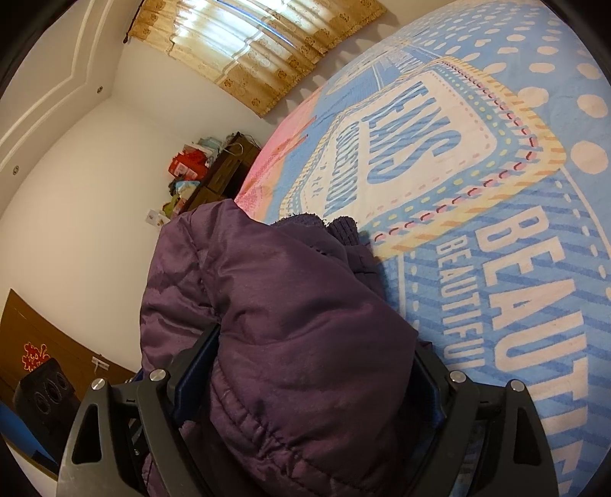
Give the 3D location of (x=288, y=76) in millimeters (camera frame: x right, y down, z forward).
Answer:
(-163, -1508, 1448)

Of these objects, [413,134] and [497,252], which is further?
[413,134]

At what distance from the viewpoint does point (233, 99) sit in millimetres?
1728

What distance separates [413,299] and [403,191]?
0.316 ft

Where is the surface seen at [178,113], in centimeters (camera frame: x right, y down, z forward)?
(-140.0, -161.8, 187.0)

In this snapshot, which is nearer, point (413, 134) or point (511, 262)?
point (511, 262)

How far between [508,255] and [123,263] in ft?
7.302

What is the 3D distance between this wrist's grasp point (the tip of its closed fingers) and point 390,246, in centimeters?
8.6

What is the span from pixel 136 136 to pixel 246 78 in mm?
1402

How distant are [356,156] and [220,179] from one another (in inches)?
71.46

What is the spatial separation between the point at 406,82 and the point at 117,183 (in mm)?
2437

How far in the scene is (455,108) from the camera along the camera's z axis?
159mm

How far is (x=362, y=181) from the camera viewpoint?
23.6cm

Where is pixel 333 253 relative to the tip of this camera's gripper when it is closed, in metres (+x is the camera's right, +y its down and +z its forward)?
(0.014, -0.043, 0.012)

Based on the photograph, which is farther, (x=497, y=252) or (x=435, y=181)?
(x=435, y=181)

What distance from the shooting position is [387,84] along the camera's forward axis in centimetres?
31.4

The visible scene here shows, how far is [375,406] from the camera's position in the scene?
0.073 meters

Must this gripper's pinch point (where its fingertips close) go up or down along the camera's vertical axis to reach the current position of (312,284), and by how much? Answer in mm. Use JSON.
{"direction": "up", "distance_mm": 28}

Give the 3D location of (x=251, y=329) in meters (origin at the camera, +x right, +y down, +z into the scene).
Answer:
(-0.022, 0.026, 0.089)

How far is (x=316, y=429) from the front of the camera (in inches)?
2.59

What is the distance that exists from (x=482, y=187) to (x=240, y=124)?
7.930ft

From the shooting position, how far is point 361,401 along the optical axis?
72 millimetres

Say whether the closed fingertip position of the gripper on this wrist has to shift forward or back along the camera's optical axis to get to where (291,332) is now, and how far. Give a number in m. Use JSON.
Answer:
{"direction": "back", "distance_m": 0.044}

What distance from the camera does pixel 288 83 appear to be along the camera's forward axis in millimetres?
1510

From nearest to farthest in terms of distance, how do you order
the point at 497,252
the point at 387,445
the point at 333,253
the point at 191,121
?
the point at 387,445, the point at 497,252, the point at 333,253, the point at 191,121

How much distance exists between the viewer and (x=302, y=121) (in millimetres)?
686

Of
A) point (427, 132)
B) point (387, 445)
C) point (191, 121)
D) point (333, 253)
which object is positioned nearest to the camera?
point (387, 445)
